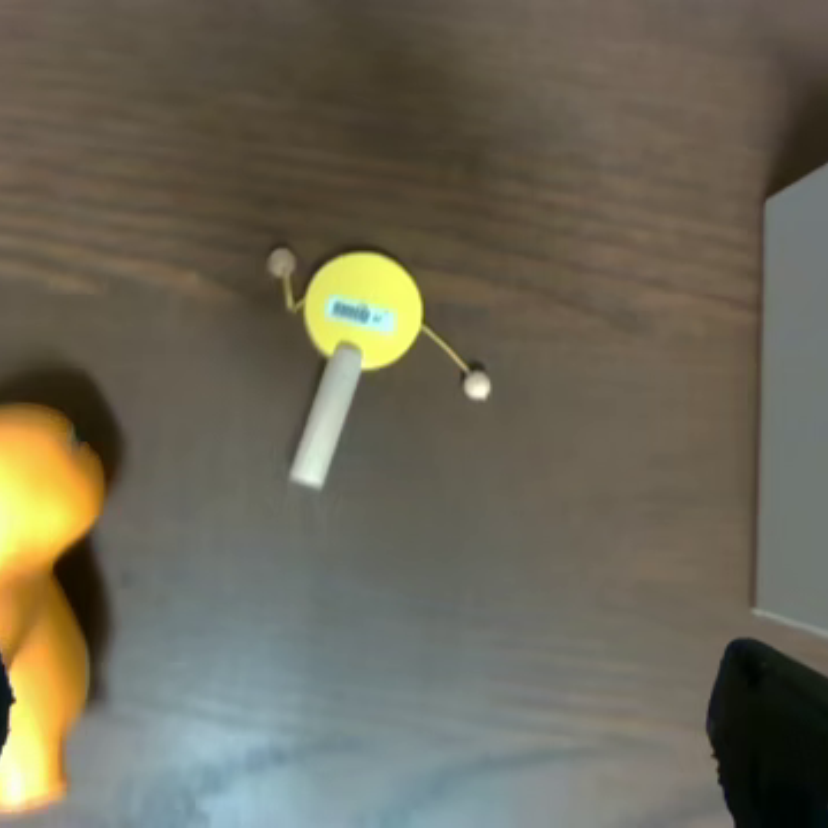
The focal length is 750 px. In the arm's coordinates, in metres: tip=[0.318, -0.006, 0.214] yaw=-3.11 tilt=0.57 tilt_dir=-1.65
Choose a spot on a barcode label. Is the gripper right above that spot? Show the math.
Barcode label: at (350, 311)
Spot straight below the gripper: (309, 553)
Gap right in the picture: about 0.015 m
Gap up in the picture: about 0.101 m
Picture right, in the arm's axes = (cos(yaw), sin(yaw)) = (cos(-3.11), sin(-3.11)) = (-1.000, -0.032)
Picture up, in the arm's axes = (-sin(yaw), cos(yaw)) = (0.032, -1.000)
Move = gap right * picture right + gap up * picture up = 0.015 * (-1.000, -0.032) + 0.101 * (0.032, -1.000) = (-0.012, -0.101) m
New position = tip + move = (0.318, -0.006) + (-0.012, -0.101) = (0.306, -0.107) m
Length of the move = sqrt((-0.012)^2 + (-0.101)^2) = 0.102 m
Lined up (within 0.02 m)? 0.102 >= 0.02, so no
